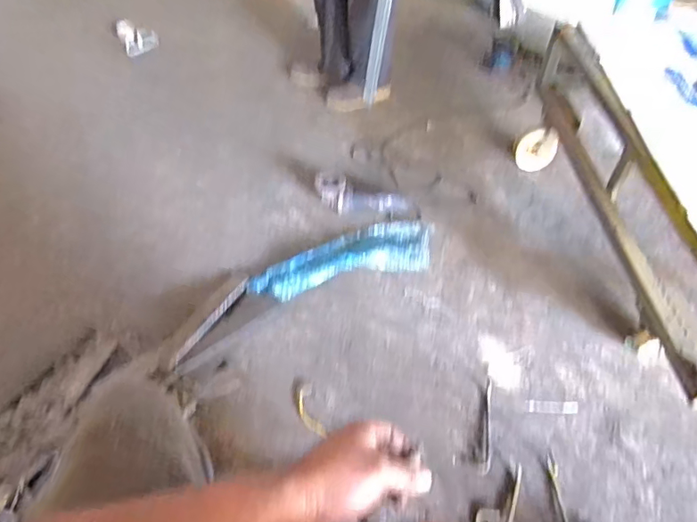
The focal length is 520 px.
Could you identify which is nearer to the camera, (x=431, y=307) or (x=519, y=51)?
(x=431, y=307)

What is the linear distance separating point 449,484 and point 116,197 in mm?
1242

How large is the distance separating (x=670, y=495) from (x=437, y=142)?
1242mm

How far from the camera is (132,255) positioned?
4.465 feet

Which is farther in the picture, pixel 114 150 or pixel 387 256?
pixel 114 150

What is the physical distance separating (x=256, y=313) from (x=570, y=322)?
80.5cm

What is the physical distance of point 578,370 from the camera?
4.062 ft

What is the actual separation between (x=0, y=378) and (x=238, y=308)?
1.764 feet

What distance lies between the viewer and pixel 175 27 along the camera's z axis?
2.252 meters

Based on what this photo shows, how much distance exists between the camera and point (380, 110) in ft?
6.315

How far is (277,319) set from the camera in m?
1.277

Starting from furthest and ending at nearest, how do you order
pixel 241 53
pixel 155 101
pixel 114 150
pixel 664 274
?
pixel 241 53 → pixel 155 101 → pixel 114 150 → pixel 664 274

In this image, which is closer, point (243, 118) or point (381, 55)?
point (381, 55)

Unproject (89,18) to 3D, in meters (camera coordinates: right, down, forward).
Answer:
(-1.103, -1.035, 2.211)

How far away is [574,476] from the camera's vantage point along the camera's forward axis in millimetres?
1065

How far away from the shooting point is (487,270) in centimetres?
143.9

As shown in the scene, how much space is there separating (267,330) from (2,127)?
1.206 m

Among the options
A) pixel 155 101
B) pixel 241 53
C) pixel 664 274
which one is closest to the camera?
pixel 664 274

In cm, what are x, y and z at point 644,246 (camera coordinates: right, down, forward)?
(93.0, -4.6, 162.8)

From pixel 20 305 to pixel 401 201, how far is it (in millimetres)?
1038

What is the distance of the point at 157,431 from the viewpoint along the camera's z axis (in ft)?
1.811

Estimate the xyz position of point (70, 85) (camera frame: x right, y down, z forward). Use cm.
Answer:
(-102.6, -65.1, 191.8)

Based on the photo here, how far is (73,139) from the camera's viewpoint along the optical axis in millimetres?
1716
